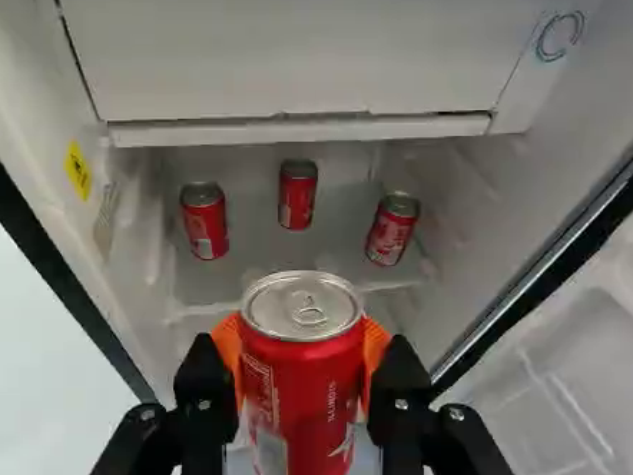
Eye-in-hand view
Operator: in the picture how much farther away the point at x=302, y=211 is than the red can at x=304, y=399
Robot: About 39.3 centimeters.
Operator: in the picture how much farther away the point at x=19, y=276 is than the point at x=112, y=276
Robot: About 59.0 centimeters.
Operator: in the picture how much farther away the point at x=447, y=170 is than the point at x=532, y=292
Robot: About 9.9 centimeters.
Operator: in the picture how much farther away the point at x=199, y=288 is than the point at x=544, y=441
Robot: About 16.0 centimeters.
